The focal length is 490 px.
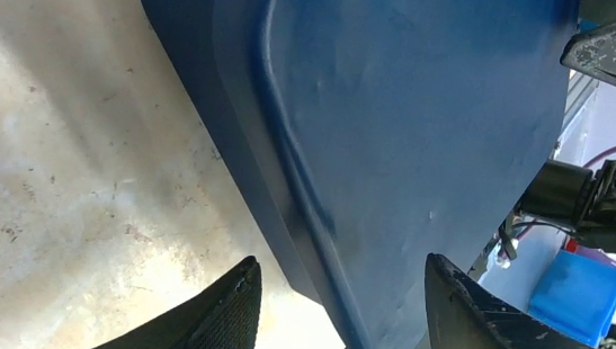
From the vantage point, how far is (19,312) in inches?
5.51

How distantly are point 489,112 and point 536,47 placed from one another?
4.2cm

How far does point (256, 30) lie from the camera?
97 millimetres

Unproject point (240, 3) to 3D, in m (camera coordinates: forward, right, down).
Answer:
(0.097, -0.013, -0.033)

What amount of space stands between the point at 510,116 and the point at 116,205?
0.159 meters

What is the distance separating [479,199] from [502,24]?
7.7cm

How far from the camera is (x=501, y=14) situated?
0.552 feet

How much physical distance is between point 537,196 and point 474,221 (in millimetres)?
282

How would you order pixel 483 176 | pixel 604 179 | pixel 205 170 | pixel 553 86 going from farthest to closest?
1. pixel 604 179
2. pixel 553 86
3. pixel 483 176
4. pixel 205 170

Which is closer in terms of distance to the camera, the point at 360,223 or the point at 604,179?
the point at 360,223

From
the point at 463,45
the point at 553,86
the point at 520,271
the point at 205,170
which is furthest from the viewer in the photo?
the point at 520,271

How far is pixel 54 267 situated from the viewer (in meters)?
0.144

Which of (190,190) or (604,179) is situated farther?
(604,179)

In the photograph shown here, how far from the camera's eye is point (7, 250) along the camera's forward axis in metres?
0.133

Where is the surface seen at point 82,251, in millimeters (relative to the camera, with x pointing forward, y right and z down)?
(150, -67, 23)

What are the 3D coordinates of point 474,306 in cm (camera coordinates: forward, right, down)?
(9.7, 3.4, 2.7)

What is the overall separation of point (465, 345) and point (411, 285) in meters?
0.095

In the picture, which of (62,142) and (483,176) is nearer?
(62,142)

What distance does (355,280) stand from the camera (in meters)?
0.154

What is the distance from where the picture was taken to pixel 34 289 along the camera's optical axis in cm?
14.1

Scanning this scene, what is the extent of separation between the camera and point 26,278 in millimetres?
139

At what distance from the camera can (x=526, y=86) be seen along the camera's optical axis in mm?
209
